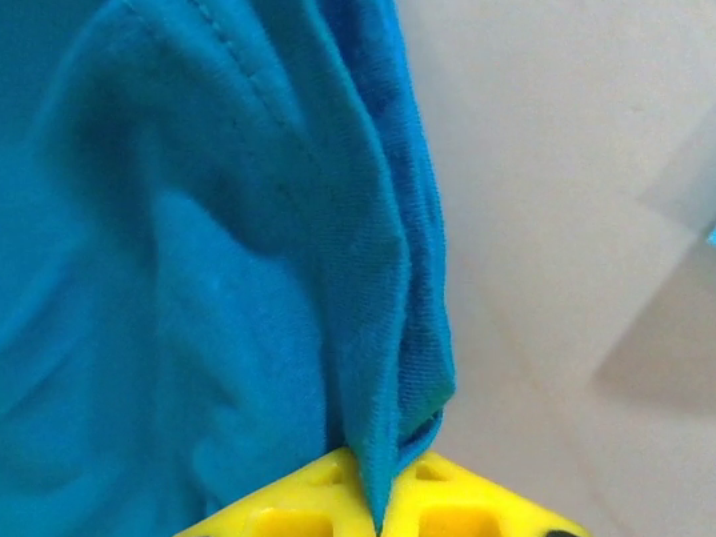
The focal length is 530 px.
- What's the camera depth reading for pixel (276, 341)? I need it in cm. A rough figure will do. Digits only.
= 11
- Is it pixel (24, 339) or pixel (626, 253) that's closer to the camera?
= pixel (626, 253)
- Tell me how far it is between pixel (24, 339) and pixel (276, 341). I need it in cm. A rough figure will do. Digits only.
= 7
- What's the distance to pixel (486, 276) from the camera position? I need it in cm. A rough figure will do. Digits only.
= 10
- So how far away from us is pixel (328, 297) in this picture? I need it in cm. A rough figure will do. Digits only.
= 10
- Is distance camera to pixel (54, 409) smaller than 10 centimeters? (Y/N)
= N
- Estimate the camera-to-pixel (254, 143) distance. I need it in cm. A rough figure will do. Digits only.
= 10
